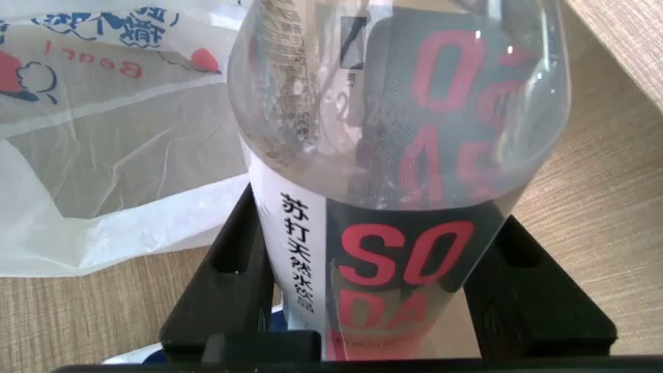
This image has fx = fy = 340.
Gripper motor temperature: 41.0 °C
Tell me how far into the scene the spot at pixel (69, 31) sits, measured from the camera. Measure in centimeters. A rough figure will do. ~27 cm.
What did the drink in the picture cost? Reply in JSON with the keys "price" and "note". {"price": null, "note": "The price can't be told from the photo."}
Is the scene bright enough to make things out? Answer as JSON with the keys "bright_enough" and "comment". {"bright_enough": true, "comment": "The scene is well lit, and the main objects are easy to see."}
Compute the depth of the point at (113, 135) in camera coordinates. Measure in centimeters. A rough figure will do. ~25 cm.
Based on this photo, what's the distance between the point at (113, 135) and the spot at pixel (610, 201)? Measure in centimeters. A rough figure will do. ~40 cm.
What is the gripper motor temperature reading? The gripper motor temperature reads 41.0 °C.
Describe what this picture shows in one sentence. A clear bottle labelled "SODA" is between the black jaws of a gripper, above a wood-grain surface with a printed white and clear plastic package beside it.
